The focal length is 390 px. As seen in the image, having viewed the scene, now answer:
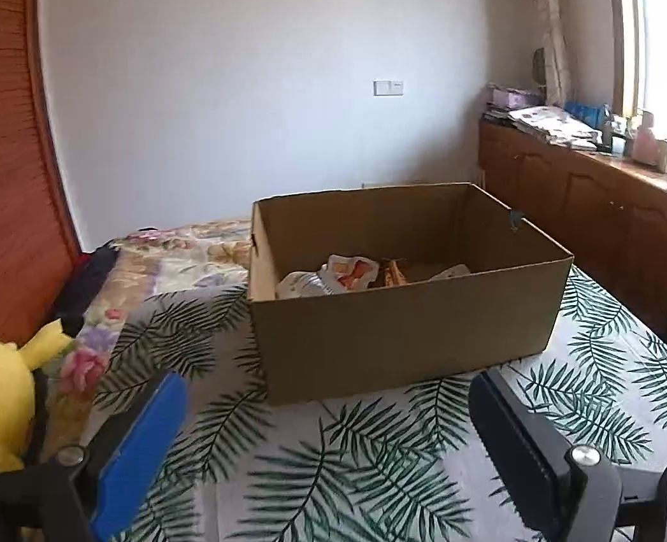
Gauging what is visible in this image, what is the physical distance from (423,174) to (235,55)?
129.7 centimetres

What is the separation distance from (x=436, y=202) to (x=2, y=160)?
3.405ft

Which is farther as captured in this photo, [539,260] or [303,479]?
[539,260]

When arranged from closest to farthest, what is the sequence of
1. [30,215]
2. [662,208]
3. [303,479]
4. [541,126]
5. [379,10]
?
1. [303,479]
2. [30,215]
3. [662,208]
4. [541,126]
5. [379,10]

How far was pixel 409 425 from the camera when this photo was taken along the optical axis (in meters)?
0.327

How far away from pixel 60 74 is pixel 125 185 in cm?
79.0

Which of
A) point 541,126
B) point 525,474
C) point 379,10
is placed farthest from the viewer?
point 379,10

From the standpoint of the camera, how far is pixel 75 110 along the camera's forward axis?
5.550 ft

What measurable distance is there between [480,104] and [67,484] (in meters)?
2.516

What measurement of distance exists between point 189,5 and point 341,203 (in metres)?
1.824

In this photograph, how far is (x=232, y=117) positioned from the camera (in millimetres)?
1929

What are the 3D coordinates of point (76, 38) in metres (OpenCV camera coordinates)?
(-1.384, -1.254, 1.494)

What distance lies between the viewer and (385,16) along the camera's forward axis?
179.6cm

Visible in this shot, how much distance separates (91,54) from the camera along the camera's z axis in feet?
5.138

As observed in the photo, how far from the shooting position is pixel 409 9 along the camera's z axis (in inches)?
70.37

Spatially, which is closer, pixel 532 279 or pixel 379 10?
pixel 532 279

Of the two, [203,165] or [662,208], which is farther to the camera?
[203,165]

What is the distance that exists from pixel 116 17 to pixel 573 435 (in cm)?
235.4

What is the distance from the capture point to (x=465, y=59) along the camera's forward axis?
1.976 m

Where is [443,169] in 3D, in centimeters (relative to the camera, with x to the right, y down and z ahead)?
(68.5, -62.7, 230.9)

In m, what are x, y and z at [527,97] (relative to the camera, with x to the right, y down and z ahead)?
(1.101, -0.979, 1.860)

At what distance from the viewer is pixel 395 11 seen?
1784 millimetres

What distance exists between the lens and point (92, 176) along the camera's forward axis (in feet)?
6.227
